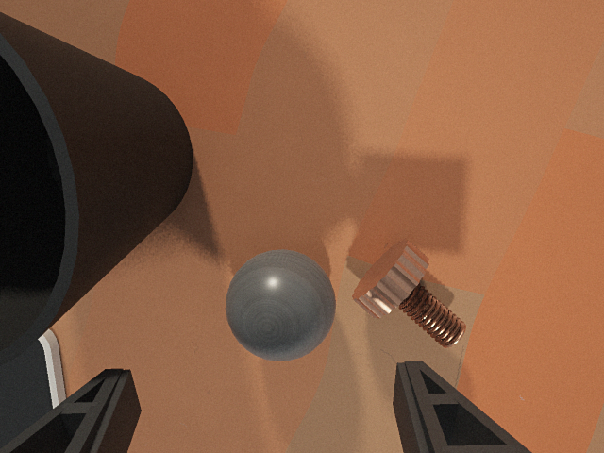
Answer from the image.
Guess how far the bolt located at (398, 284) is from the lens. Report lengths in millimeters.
155 mm.

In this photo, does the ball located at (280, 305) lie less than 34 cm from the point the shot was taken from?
Yes.

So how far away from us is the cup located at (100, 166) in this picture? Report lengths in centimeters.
10.7 cm.

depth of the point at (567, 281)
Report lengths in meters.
0.172 m.

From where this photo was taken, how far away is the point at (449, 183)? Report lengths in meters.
0.172 m.

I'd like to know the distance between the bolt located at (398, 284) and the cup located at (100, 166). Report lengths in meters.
0.096 m.

